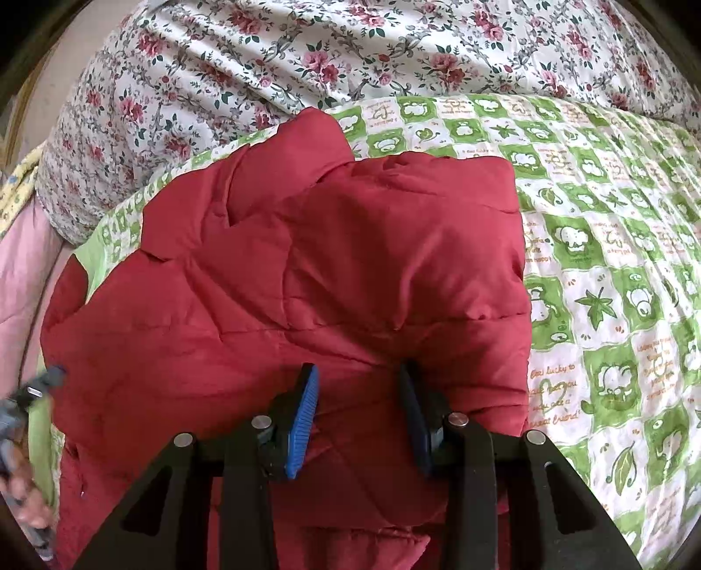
From this vantage point, how far off is the point at (462, 276)?
Answer: Approx. 10 cm
If I'm looking through this camera, how far away is the point at (549, 353)?
Answer: Approx. 11 cm
How far would I have to move to get from the point at (542, 115) to the point at (263, 311) in a straight line?
Answer: Approx. 34 cm
Between the point at (542, 115) and the point at (164, 313), which is further from where the shot was taken?
Answer: The point at (542, 115)
I'm trying to figure out if the point at (476, 293) or the point at (263, 311) is closer to the camera. Which?
Answer: The point at (476, 293)
Quick check: how far is the point at (220, 322) from the point at (164, 313)?
Answer: Approx. 5 cm
